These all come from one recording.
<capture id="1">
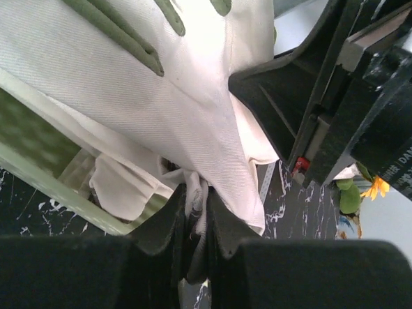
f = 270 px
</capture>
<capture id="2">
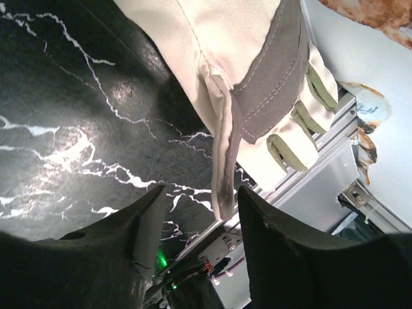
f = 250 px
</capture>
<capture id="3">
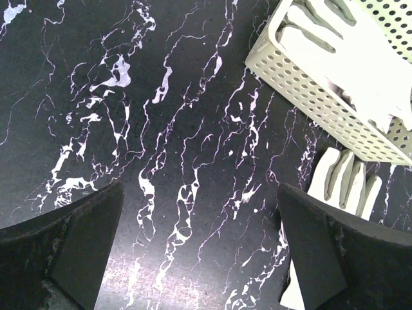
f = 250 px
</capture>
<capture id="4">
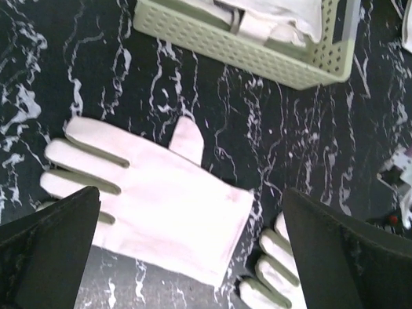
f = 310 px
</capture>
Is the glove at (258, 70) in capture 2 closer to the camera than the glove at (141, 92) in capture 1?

no

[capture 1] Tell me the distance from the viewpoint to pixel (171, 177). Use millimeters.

150 mm

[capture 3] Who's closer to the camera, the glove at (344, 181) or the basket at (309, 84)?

the basket

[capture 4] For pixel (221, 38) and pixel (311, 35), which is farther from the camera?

pixel (311, 35)

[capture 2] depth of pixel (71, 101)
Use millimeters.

125 mm

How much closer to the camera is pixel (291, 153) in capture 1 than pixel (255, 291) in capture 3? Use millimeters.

207 mm

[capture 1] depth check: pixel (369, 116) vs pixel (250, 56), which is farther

pixel (250, 56)

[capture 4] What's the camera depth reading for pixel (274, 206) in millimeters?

457 mm

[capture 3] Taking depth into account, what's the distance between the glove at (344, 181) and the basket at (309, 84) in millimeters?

181 mm

